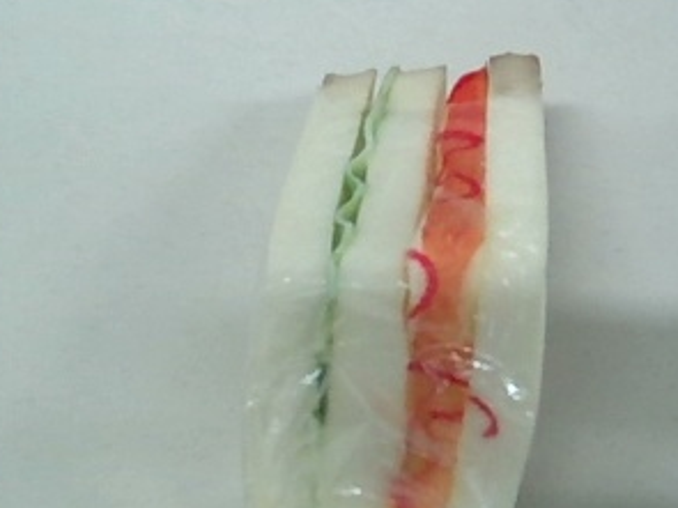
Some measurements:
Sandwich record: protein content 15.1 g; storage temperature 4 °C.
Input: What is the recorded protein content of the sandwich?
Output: 15.1 g
Input: Estimate the camera's range to the spot at pixel [279, 288]. Answer in cm.
Output: 14.4
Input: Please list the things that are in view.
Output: A sandwich in clear plastic wrap and a plain, pale surface are in view.
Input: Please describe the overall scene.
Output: A sandwich with three slices of white bread lies on a plain, pale surface, wrapped in clear plastic. One layer of filling is green and leafy, while the other is orange-red with thin red, curved strips. The lower end of the sandwich extends beyond the bottom edge of the photo.
Input: distance camera the spot at pixel [306, 499]
Answer in cm.
Output: 13.2
Input: How far does the camera sit from the sandwich at [410, 373]? Answer in cm.
Output: 13.4
Input: Which would the camera see as farther away: the spot at pixel [492, 486] or the spot at pixel [518, 168]?
Output: spot at pixel [518, 168]
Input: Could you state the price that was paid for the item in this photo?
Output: The price cannot be determined from the photo.
